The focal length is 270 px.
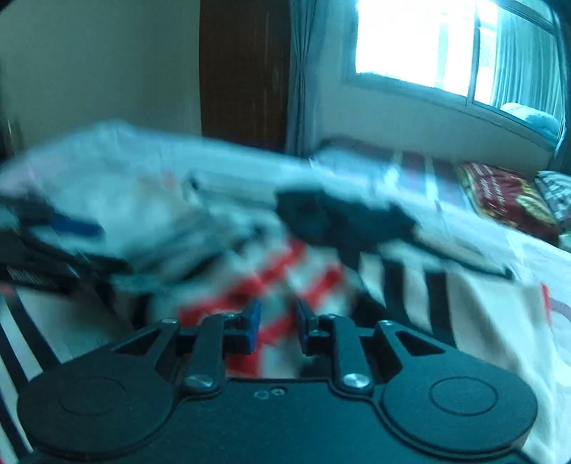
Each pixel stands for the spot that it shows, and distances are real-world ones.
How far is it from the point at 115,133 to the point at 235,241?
623mm

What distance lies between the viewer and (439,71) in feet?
4.062

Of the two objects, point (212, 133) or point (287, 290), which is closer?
point (287, 290)

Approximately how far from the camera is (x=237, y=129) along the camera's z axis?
1.925 m

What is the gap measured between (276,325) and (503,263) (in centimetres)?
26.6

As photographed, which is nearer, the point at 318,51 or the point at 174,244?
the point at 174,244

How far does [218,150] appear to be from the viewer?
0.447 meters

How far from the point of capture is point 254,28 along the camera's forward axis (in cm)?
142.9

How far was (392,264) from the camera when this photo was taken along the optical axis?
0.657 feet

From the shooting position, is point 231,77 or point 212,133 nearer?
point 231,77

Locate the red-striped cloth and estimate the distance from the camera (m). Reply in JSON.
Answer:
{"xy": [281, 271], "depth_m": 0.188}

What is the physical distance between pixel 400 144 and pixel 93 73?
2.068 meters

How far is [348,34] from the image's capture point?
50.17 inches

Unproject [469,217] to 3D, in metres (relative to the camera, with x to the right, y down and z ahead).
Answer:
(0.268, -0.041, 0.311)

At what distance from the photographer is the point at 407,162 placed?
4.409 ft

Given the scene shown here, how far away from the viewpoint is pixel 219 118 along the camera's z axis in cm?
194.6

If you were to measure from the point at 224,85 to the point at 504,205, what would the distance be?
2.006 meters

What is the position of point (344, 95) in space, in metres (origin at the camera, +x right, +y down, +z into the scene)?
(0.401, -0.976, 1.495)
